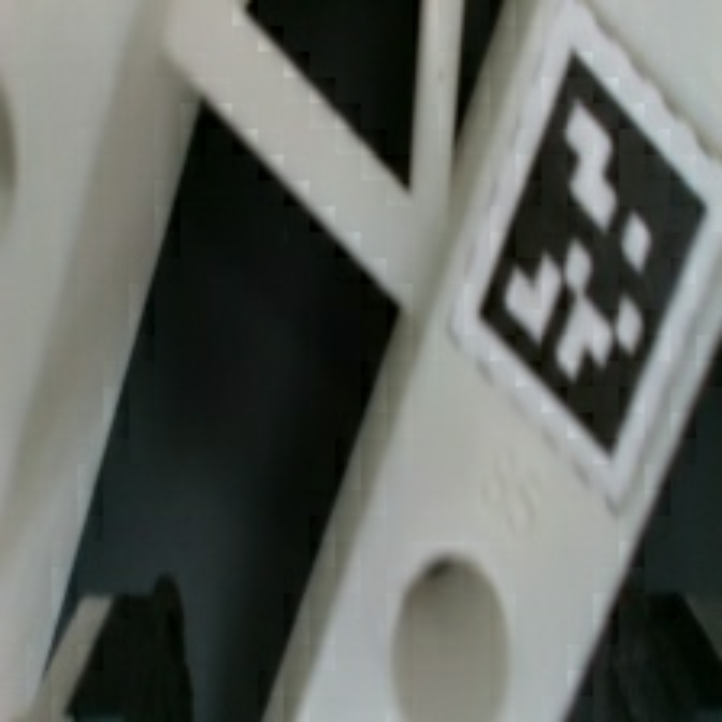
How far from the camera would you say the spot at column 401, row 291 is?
7.0 centimetres
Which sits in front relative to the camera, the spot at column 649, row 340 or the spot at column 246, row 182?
The spot at column 649, row 340
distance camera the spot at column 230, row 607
9.8 centimetres
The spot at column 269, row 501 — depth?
9.5 centimetres
